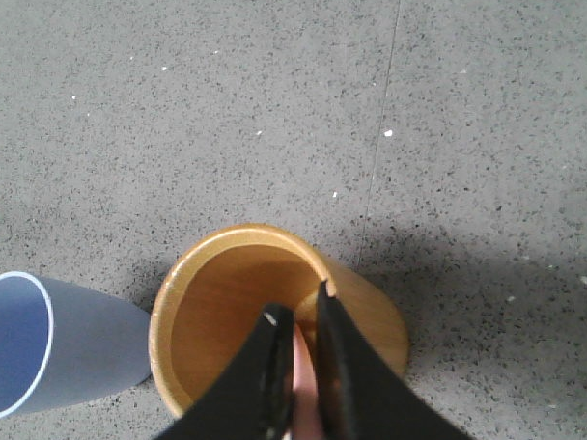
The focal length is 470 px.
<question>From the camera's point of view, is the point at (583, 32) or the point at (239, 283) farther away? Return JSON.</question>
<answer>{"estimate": "point at (583, 32)"}</answer>
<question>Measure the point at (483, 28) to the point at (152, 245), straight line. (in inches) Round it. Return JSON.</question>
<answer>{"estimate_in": 11}</answer>
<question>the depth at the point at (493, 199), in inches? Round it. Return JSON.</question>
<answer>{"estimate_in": 11}</answer>
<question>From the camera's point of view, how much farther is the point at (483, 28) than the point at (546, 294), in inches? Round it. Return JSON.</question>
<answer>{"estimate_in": 2}</answer>
